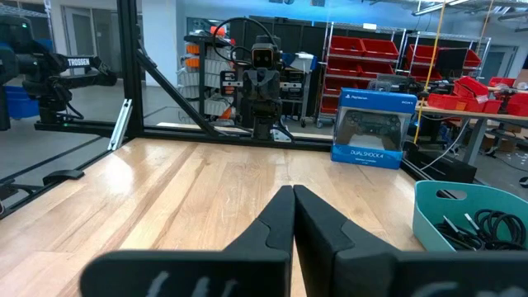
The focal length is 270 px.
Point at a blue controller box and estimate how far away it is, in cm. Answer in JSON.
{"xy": [374, 112], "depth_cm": 63.2}
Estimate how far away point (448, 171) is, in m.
2.46
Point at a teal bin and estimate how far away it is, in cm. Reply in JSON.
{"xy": [484, 197], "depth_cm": 40.3}
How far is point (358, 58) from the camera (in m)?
3.57
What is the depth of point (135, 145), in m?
0.68
